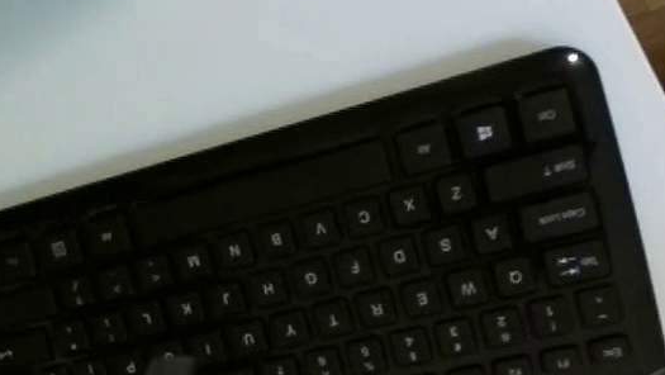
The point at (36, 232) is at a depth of 0.407 meters.
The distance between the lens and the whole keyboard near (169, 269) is 0.396 meters.
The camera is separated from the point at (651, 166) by 0.380 meters.
